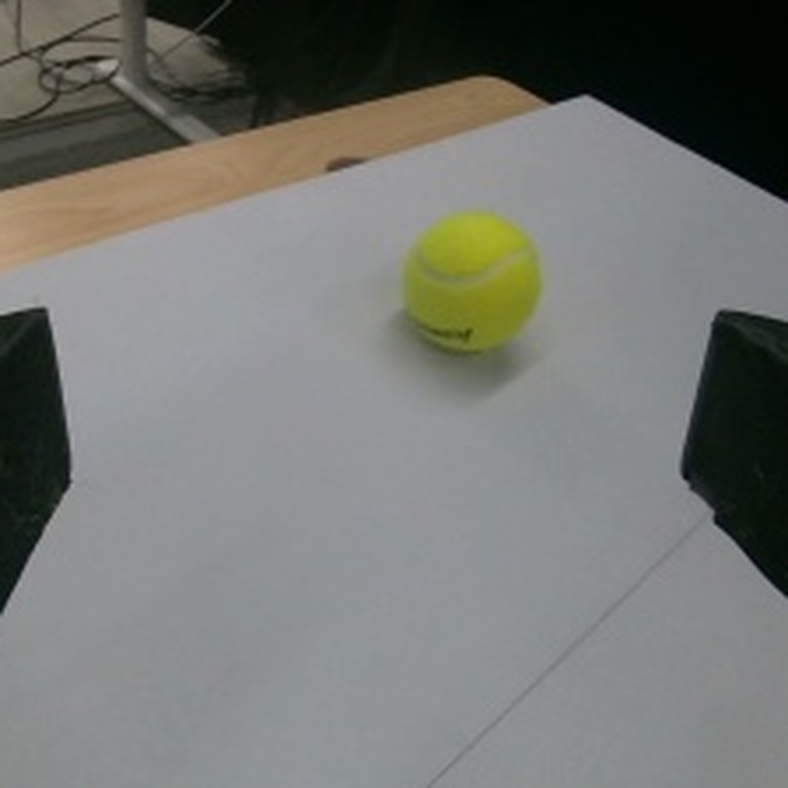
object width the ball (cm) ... 6.2
